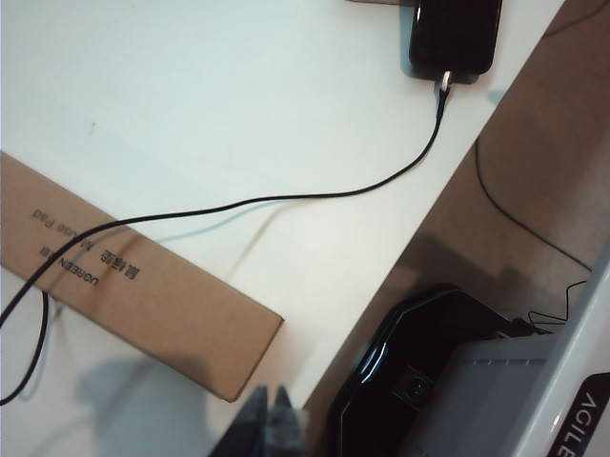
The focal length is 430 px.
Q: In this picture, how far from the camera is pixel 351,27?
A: 44 cm.
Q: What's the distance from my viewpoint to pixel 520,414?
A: 40 cm.
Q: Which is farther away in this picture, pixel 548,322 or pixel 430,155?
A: Pixel 548,322.
